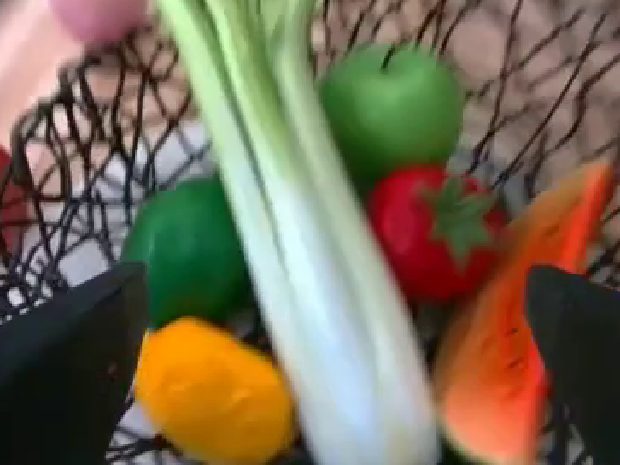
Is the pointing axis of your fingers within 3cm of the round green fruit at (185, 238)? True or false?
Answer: False
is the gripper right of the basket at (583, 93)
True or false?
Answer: False
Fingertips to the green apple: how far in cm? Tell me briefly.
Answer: 17.7cm from the fingertips.
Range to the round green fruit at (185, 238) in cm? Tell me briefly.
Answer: It's 24.2cm away.
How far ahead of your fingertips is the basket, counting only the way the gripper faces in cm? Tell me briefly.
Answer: 26.7cm along the approach axis.
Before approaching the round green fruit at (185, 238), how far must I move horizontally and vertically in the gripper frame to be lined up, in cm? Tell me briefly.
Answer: Shift 5.6cm left and 4.7cm down.
